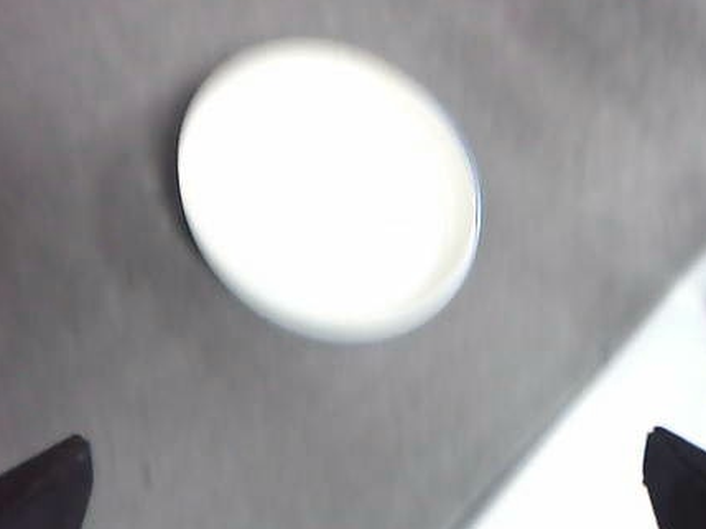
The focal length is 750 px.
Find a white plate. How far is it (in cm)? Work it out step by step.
Location: (331, 185)
Edge pixels: (192, 100), (462, 280)
Apparent size = √((462 − 192)² + (280 − 100)²) = 324 px
True size ≈ 20.7 cm
Depth = focal length × true size ÷ apparent size = 750 × 20.7 ÷ 324 = 47.9 cm
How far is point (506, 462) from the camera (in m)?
0.493
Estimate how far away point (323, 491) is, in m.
0.451
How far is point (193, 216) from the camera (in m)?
0.458
